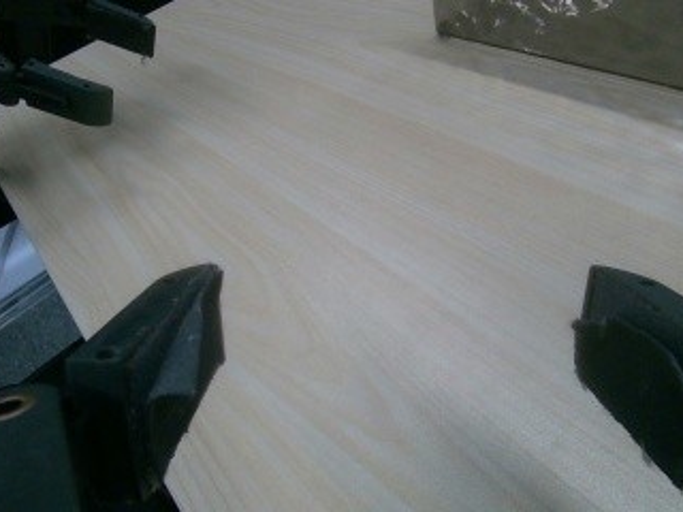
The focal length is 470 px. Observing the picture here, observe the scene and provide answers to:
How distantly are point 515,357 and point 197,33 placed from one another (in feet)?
1.31

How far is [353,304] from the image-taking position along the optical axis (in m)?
0.19

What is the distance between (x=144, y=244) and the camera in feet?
0.80

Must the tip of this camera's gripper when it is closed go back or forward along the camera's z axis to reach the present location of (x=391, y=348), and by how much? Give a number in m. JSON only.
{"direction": "forward", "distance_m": 0.056}

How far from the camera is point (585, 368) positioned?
94mm

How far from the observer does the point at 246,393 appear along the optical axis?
0.17m

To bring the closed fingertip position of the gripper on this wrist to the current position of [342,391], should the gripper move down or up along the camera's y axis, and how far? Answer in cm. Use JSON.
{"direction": "down", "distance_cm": 4.1}

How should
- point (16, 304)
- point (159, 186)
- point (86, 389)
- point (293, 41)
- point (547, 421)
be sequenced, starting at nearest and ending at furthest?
point (86, 389), point (547, 421), point (159, 186), point (293, 41), point (16, 304)

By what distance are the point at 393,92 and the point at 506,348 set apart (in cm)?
17.7

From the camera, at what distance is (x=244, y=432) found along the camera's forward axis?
0.16 metres

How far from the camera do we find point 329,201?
0.23 m

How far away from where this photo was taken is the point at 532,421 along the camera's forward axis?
140mm

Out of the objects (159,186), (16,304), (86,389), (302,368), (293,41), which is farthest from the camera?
(16,304)

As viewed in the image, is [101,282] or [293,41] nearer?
[101,282]

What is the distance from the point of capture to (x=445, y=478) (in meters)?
0.14

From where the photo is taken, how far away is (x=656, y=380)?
74 millimetres

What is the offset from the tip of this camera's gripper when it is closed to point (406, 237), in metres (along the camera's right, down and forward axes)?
(0.016, -0.014, 0.088)

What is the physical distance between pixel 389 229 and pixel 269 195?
2.83 inches

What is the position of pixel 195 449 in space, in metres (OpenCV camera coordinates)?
(-0.051, 0.068, 0.163)

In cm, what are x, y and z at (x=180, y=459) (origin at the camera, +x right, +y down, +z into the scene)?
(-5.6, 7.1, 16.2)

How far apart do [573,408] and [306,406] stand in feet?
0.28

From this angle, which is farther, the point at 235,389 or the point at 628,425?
the point at 235,389

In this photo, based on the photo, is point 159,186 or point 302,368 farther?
point 159,186

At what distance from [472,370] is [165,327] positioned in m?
0.11

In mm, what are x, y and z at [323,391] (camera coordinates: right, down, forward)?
(-6, 48, 165)

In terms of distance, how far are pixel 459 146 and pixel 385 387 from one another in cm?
13.0

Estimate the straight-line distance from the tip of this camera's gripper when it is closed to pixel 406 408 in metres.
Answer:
0.06
